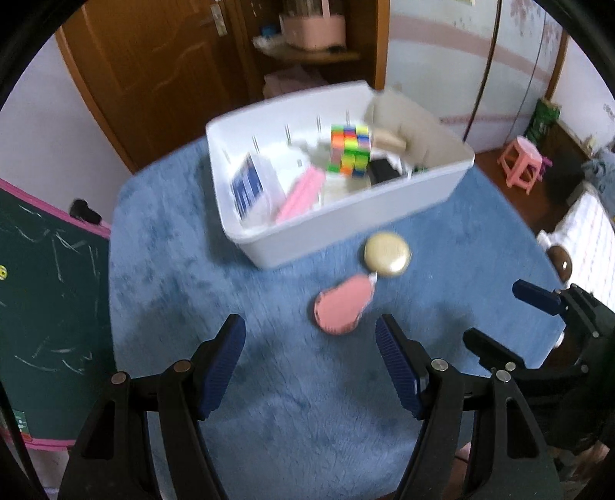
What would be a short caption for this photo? Robot grippers over a blue table
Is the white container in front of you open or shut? Open
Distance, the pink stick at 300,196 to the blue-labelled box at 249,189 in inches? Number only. 2.4
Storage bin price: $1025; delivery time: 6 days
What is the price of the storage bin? $1025
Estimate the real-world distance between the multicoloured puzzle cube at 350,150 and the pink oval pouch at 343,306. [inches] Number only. 7.8
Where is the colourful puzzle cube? The puzzle cube is in the white box.
